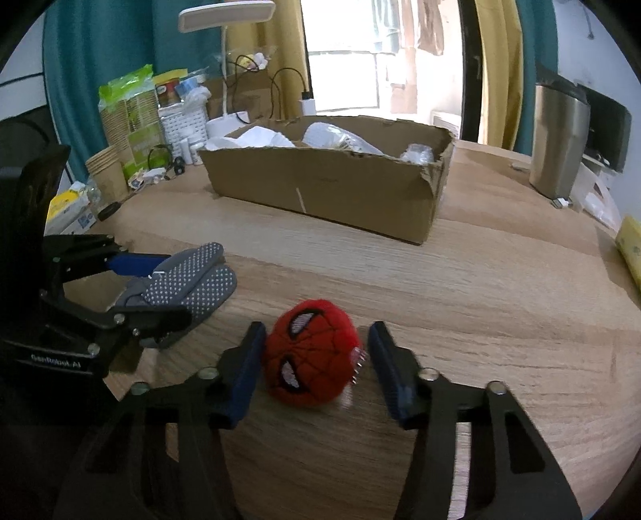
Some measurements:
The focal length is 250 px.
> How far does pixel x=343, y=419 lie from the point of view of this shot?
approximately 9.7 centimetres
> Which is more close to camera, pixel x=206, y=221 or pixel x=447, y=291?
pixel x=447, y=291
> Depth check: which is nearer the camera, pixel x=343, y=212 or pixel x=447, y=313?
pixel x=447, y=313
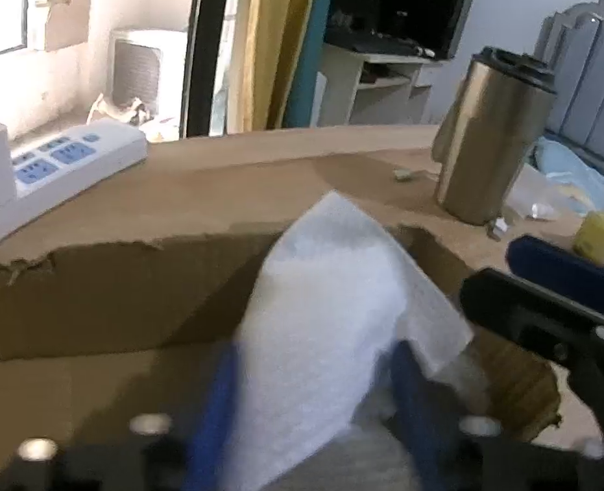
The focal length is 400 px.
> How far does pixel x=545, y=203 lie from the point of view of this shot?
approximately 38.8 centimetres
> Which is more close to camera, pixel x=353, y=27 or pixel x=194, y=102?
pixel x=194, y=102
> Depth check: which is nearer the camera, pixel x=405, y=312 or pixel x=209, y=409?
pixel x=209, y=409
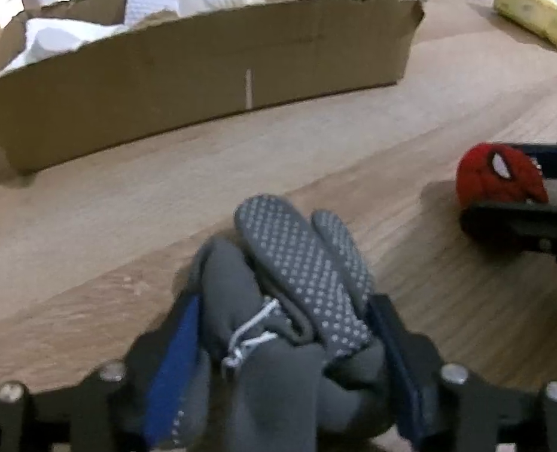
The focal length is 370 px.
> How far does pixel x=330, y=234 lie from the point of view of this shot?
approximately 13.0 centimetres
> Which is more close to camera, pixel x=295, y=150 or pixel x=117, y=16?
pixel x=295, y=150
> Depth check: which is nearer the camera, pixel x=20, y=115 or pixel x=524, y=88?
pixel x=20, y=115
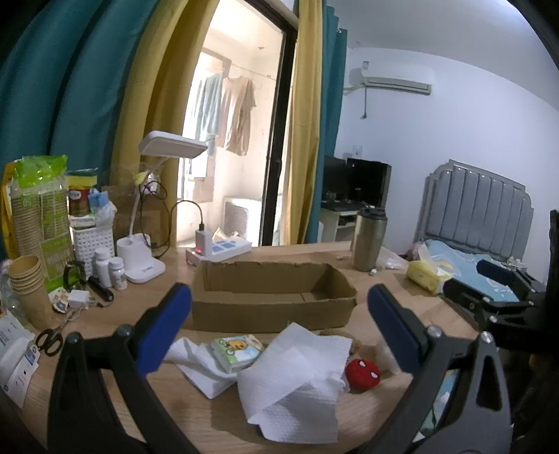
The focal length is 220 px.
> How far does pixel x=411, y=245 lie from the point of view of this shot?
approximately 200.2 centimetres
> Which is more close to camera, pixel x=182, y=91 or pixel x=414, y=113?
pixel x=182, y=91
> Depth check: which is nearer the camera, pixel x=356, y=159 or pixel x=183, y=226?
pixel x=356, y=159
